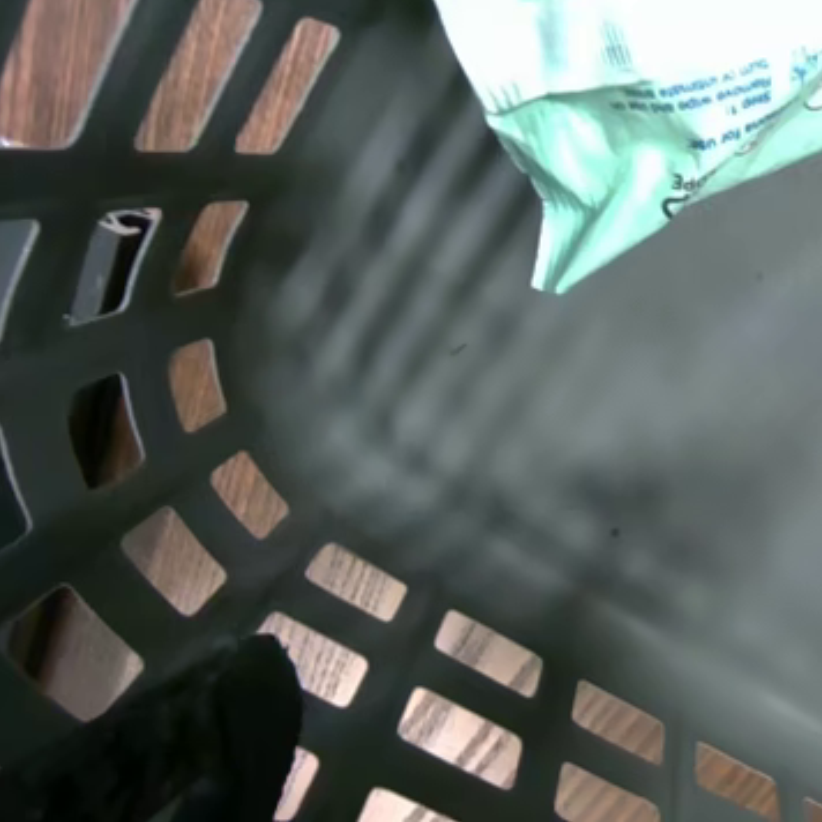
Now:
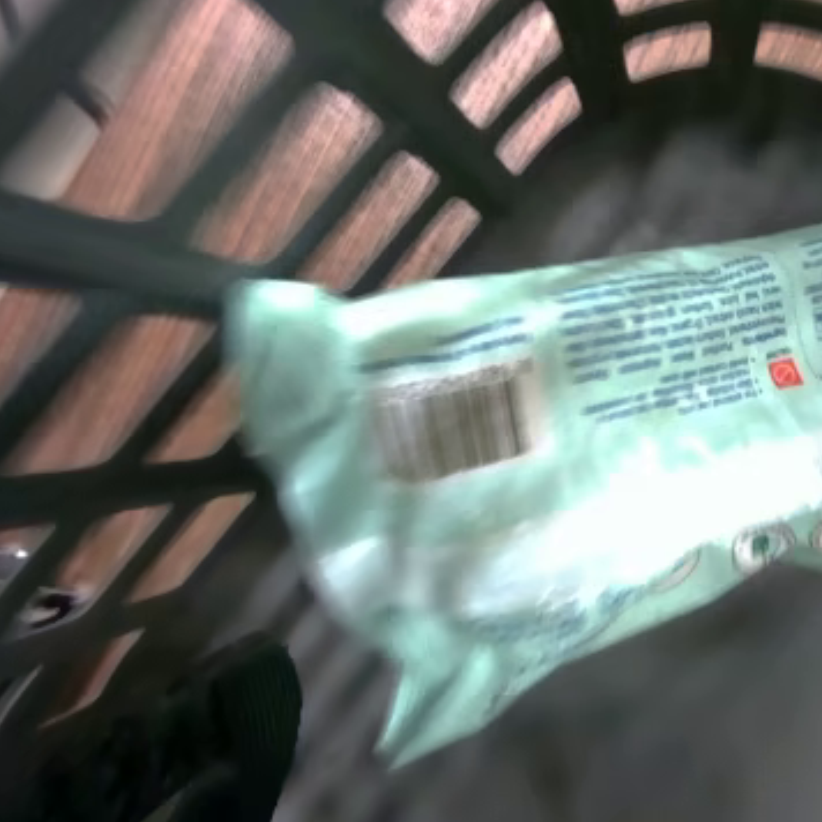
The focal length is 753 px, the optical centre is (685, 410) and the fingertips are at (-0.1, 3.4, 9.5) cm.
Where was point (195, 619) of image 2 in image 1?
[299, 198]
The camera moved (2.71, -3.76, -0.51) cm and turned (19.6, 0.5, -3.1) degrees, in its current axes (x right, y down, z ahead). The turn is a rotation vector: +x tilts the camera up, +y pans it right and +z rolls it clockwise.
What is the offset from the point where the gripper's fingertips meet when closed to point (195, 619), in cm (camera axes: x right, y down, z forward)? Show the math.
In image 1: (299, 198)
Lens distortion: small
Corrected for the turn = (299, 198) rotated by (-19.6, -0.5, 3.1) degrees = (311, 441)
Shift in y = 441 − 619 = -178 px
Pixels from centre = 441 − 410 = 31 px
Depth = (focal length × move down − pixels from centre × move ahead) / shift = (753 × (-3.76) − 31 × (-0.51)) / (-178) = (-2831.28 − (-15.81)) / (-178) = -2815.47 / (-178) = 15.8 cm
Right of the camera ≈ -10.4 cm
Down from the camera ≈ 4.5 cm
From the fingertips = (right, down, depth) − fingertips = (-10.4, 4.5, 15.8) − (-0.1, 3.4, 9.5) = (-10.3, 1.1, 6.3) cm
Is that point where the fingertips would close? no
